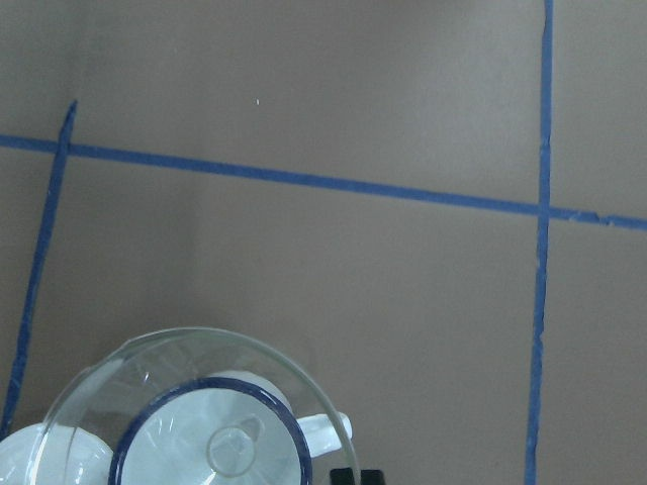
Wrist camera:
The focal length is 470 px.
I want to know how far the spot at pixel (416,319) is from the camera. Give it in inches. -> 14.8 in
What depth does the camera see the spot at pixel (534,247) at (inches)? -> 15.4 in
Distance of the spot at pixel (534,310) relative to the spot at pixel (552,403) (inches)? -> 2.9 in
